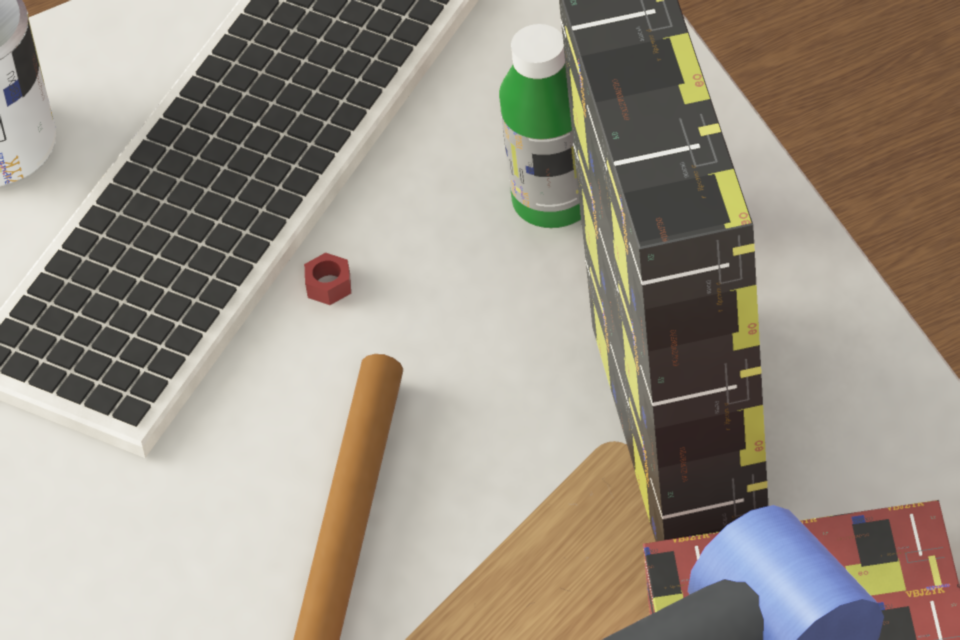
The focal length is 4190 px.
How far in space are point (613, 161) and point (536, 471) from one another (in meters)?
0.290

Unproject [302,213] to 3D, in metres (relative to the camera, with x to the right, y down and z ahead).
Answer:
(-0.104, -0.062, 2.461)

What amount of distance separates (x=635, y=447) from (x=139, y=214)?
1.167 feet

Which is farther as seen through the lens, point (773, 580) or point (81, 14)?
point (81, 14)

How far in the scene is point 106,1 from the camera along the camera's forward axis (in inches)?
102.57

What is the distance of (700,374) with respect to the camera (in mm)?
2152

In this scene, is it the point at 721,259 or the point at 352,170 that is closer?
the point at 721,259

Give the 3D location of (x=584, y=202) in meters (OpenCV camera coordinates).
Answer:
(0.057, -0.064, 2.291)

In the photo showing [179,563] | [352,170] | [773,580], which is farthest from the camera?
[352,170]

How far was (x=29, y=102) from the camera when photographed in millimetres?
2476

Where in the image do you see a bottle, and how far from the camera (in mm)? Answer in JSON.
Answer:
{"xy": [539, 130], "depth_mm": 2390}

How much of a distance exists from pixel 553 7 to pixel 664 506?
0.450 m

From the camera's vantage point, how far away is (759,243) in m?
2.434

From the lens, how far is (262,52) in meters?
2.542

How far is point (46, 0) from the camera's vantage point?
3824 millimetres

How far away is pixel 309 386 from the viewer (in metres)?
2.395

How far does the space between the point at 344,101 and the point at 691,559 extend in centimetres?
44.4

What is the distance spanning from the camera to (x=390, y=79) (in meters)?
2.521
